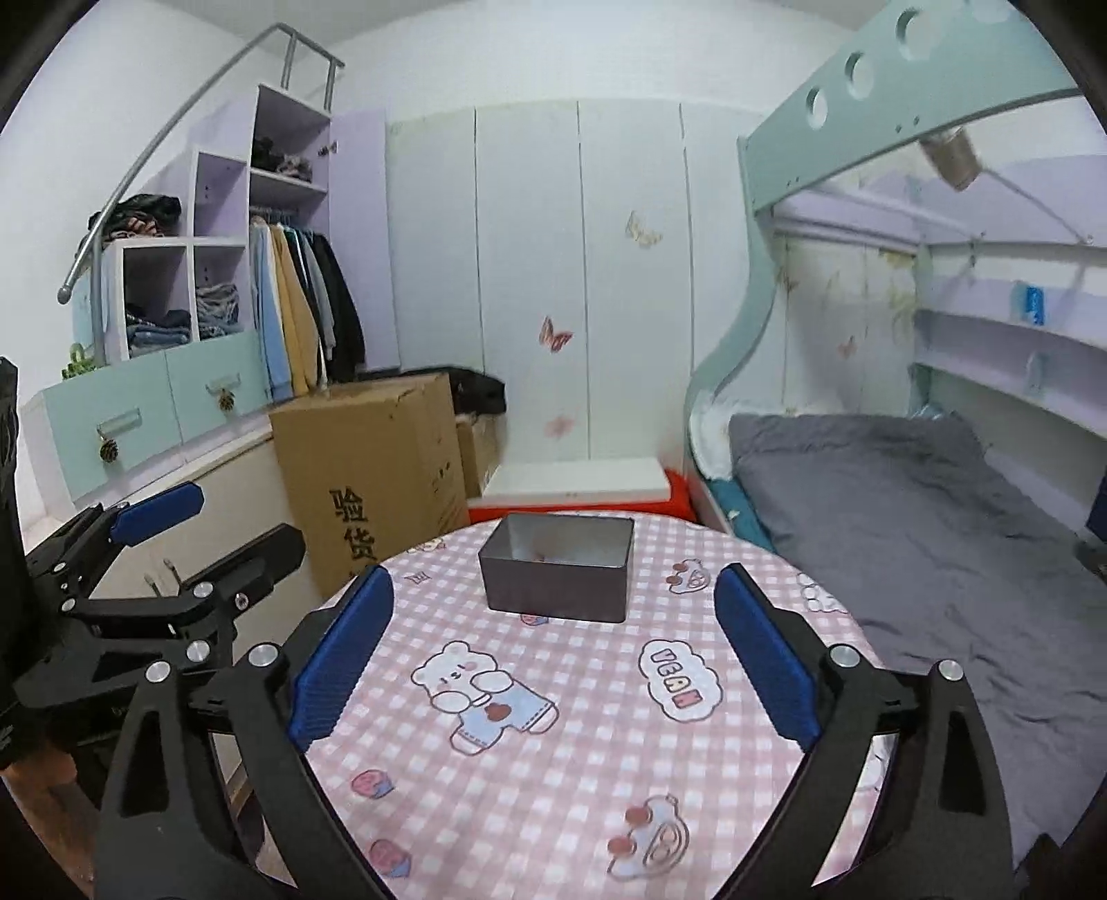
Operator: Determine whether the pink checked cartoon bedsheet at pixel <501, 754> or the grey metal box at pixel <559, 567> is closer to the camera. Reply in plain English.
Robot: Comparing the pink checked cartoon bedsheet at pixel <501, 754> and the grey metal box at pixel <559, 567>, the smaller distance from the camera belongs to the pink checked cartoon bedsheet.
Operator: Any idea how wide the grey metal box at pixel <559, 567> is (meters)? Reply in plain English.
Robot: The estimated width of the grey metal box at pixel <559, 567> is 0.138 meters.
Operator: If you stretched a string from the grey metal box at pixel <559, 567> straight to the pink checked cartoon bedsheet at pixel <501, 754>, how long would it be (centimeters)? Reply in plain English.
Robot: The distance from the grey metal box at pixel <559, 567> to the pink checked cartoon bedsheet at pixel <501, 754> is 17.4 centimeters.
